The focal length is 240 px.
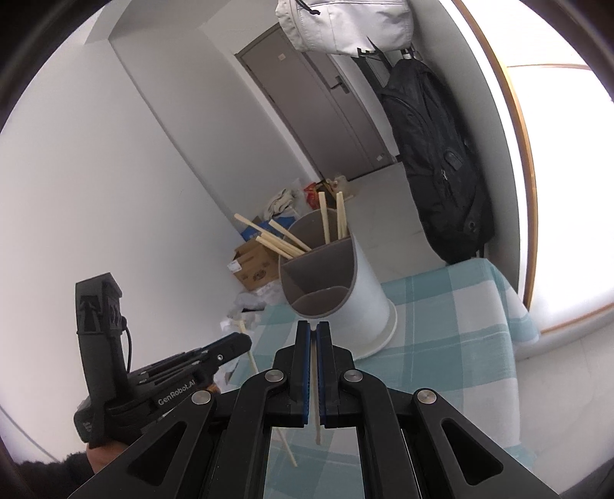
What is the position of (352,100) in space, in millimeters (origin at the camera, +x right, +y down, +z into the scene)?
(380, -1653, 1915)

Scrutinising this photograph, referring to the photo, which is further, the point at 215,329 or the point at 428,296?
the point at 215,329

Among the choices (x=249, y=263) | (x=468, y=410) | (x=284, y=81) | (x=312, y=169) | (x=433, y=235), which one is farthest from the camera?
(x=312, y=169)

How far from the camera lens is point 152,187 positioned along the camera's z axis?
1.01 meters

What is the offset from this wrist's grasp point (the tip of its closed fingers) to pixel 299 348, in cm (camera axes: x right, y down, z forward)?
(-0.7, -0.2, -3.3)

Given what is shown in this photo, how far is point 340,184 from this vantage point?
2.05 meters

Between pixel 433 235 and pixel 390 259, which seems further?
pixel 390 259

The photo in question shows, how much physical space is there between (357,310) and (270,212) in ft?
4.71

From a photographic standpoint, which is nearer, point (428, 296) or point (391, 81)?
point (428, 296)

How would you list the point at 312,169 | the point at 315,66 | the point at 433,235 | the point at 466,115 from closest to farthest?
the point at 466,115
the point at 433,235
the point at 315,66
the point at 312,169

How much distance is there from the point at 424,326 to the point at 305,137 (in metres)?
2.55

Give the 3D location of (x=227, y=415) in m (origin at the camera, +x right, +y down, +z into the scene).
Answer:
(-0.028, 0.048, 0.062)

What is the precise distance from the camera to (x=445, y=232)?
0.44m

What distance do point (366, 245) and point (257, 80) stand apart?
2.21 meters

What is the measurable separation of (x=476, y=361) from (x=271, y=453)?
277 millimetres

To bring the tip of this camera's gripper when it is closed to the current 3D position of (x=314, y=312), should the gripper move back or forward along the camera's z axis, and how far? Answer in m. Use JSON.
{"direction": "forward", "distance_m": 0.147}

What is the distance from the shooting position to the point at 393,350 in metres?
0.28

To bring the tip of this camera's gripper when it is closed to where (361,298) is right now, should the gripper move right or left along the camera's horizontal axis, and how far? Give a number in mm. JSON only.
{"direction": "right", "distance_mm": 51}

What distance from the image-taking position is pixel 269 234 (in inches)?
12.31

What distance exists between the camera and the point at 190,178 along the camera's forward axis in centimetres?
123.3

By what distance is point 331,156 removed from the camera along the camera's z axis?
241.9 centimetres

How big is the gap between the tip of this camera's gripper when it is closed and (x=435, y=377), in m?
0.18

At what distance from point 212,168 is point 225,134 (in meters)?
0.40

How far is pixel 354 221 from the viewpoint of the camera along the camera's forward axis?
164.8cm

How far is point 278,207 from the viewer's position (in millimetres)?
1547

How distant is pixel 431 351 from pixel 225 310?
47.51 inches

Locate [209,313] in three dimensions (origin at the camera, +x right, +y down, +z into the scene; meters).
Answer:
(-0.563, 0.250, 1.168)
